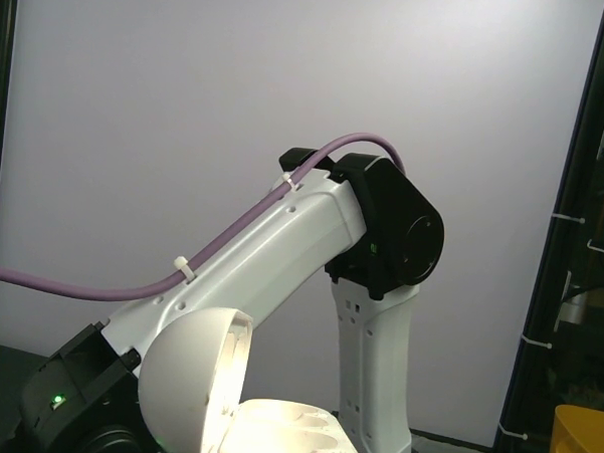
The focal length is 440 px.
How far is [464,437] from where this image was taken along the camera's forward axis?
766 millimetres

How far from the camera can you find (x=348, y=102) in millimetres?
726

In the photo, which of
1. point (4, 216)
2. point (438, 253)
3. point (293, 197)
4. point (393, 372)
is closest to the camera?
point (293, 197)

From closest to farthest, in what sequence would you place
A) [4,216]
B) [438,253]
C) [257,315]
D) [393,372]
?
[257,315] < [438,253] < [393,372] < [4,216]

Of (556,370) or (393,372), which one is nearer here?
(393,372)

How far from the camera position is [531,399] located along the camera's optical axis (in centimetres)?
73.9

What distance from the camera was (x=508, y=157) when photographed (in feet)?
2.36

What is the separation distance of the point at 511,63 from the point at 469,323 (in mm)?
425

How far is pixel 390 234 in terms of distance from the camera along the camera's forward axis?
311 mm

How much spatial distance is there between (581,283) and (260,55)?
0.64 metres

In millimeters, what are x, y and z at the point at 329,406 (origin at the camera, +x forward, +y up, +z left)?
(761, -313, -46)

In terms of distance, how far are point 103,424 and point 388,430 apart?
271mm

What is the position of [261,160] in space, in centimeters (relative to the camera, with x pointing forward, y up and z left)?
(74.3, 11.3, 7.0)

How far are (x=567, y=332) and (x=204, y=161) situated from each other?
66.6 centimetres

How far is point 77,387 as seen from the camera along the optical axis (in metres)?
0.22

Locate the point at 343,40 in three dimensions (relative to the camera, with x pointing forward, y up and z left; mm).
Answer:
(718, 303, -66)

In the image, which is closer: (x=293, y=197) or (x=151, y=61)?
(x=293, y=197)

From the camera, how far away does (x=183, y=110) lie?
74.9cm

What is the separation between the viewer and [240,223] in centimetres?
29.1

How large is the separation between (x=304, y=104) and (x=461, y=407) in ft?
1.91

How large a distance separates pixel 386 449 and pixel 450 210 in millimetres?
437

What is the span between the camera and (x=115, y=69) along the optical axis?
755mm

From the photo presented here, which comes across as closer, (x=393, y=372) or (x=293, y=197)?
(x=293, y=197)
